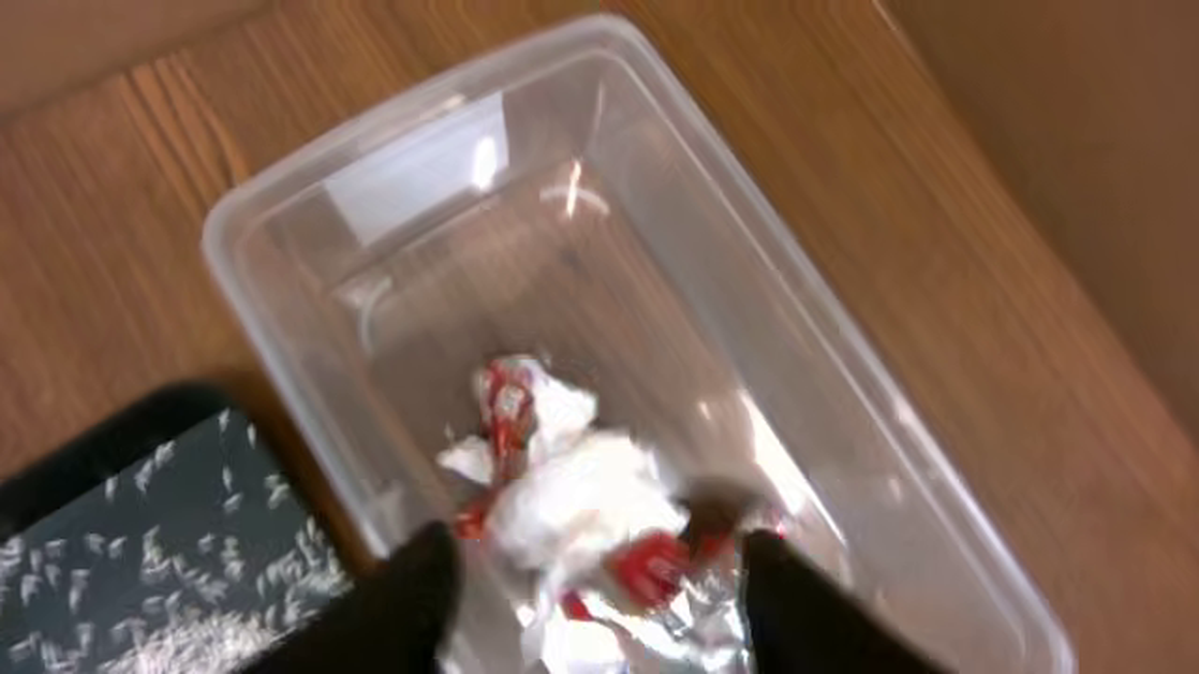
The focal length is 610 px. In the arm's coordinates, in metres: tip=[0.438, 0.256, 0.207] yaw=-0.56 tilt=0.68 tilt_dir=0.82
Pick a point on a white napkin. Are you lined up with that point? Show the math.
White napkin: at (581, 497)
Going straight down, the gripper lands at: (538, 500)
Offset right in the picture ~ 0.018 m
Offset up in the picture ~ 0.002 m
Picture right, in the arm's axes = (cos(yaw), sin(yaw)) = (cos(-0.56), sin(-0.56)) = (0.847, -0.531)
Picture up, in the arm's axes = (-sin(yaw), cos(yaw)) = (0.531, 0.847)
Move = offset right * picture right + offset up * picture up = 0.018 * (0.847, -0.531) + 0.002 * (0.531, 0.847) = (0.016, -0.008) m
New position = tip + move = (0.438, 0.256) + (0.016, -0.008) = (0.454, 0.248) m
Distance to move = sqrt(0.016**2 + (-0.008)**2) = 0.018 m
Lined up (within 0.02 m)? 0.018 < 0.02, so yes
